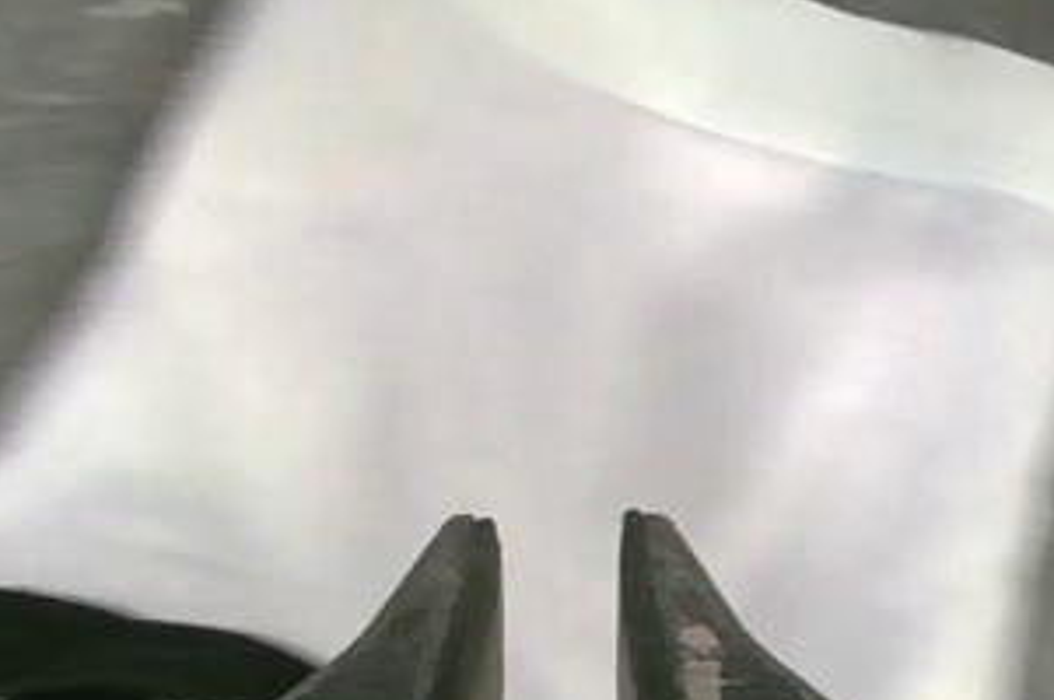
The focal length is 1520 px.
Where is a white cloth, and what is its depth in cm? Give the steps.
Position in the image: (611, 236)
Endpoints: (143, 172), (1017, 645)
Span in the image = sqrt((1017 - 143)^2 + (645 - 172)^2) = 994 px
Physical span ≈ 17.6 cm
Depth = focal length * physical span / span in the image = 1520 * 17.6 / 994 = 26.9 cm
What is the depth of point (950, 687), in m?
0.270
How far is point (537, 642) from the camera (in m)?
0.262
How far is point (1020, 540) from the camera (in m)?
0.287
